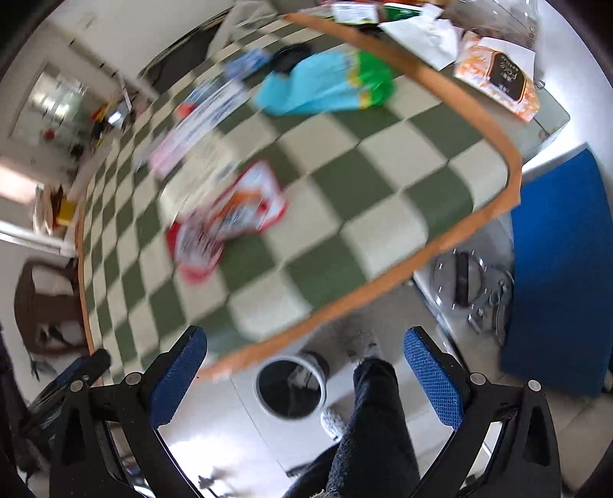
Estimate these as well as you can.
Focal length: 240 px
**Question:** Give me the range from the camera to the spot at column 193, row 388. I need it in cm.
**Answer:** 109.9 cm

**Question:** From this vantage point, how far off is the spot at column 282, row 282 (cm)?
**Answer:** 25.4 cm

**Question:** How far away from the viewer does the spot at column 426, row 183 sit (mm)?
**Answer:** 227 mm

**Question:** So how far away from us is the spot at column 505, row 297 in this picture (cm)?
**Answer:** 41.1 cm

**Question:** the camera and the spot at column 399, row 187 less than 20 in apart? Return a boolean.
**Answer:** true

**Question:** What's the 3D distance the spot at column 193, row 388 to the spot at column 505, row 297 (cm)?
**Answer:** 145.8 cm

